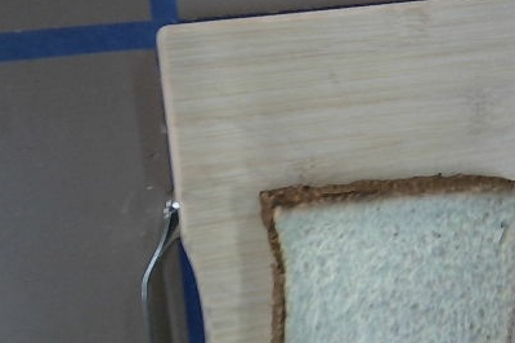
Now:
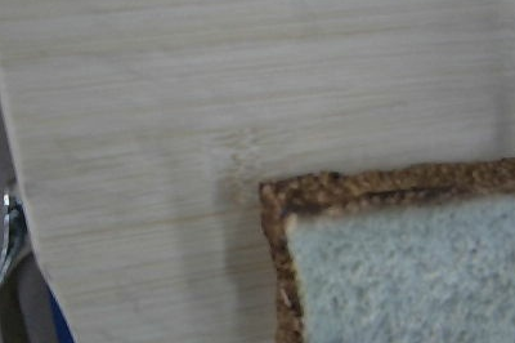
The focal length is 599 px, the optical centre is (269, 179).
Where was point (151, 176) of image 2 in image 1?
[252, 188]
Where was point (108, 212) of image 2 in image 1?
[227, 210]
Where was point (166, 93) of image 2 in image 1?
[262, 139]
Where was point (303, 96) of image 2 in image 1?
[341, 139]
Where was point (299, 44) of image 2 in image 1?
[338, 109]
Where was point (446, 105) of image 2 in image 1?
[427, 143]
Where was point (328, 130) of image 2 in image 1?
[356, 160]
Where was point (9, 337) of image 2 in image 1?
[157, 294]
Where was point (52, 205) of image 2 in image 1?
[195, 206]
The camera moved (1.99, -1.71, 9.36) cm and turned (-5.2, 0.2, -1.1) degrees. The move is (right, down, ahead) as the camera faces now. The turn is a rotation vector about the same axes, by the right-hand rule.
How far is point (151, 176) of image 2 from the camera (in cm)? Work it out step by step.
Same point in image 1: (252, 188)
Lens distortion: small
With the camera's turn undone = (252, 188) rotated by (5.2, -0.2, 1.1) degrees = (250, 133)
Parallax in x = 250 − 151 = 99 px
Pixels from centre = 250 − 269 = -19 px
Depth = (focal length × move right − pixels from centre × move ahead) / parallax = (599 × 1.99 − (-19) × 9.36) / 99 = (1192.01 − (-177.84)) / 99 = 1369.85 / 99 = 13.8 cm
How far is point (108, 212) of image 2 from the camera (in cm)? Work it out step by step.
Same point in image 1: (227, 210)
Lens distortion: small
With the camera's turn undone = (227, 210) rotated by (5.2, -0.2, 1.1) degrees = (225, 155)
Parallax in x = 225 − 108 = 117 px
Pixels from centre = 225 − 269 = -44 px
Depth = (focal length × move right − pixels from centre × move ahead) / parallax = (599 × 1.99 − (-44) × 9.36) / 117 = (1192.01 − (-411.84)) / 117 = 1603.85 / 117 = 13.7 cm
